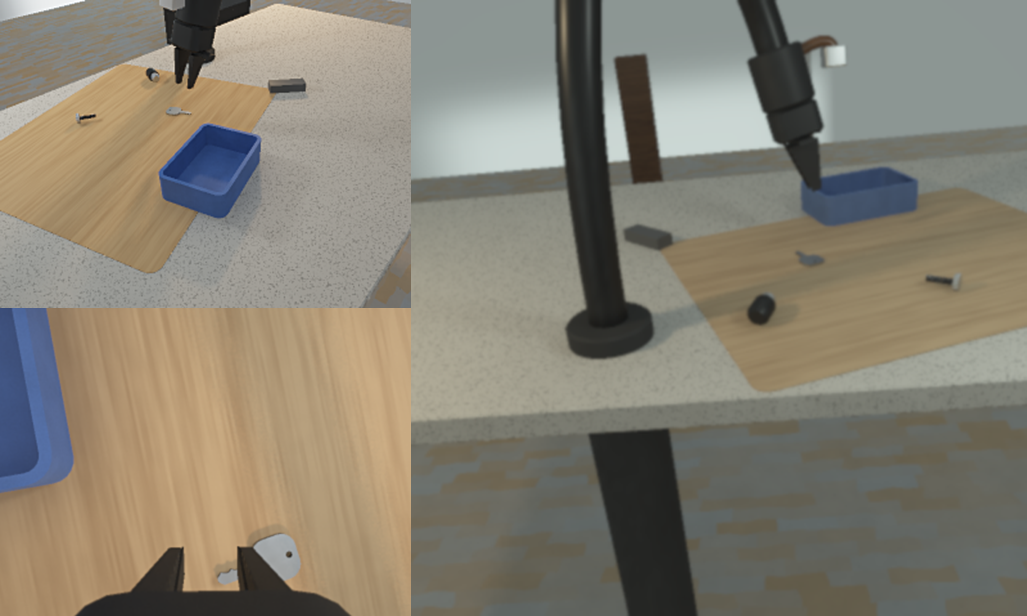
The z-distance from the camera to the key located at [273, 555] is 217 millimetres.
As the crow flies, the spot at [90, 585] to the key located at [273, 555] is 108 millimetres.
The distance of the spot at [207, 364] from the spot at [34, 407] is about 100 millimetres.
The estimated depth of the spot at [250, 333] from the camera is 224 millimetres.
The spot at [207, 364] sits 220 millimetres from the camera.
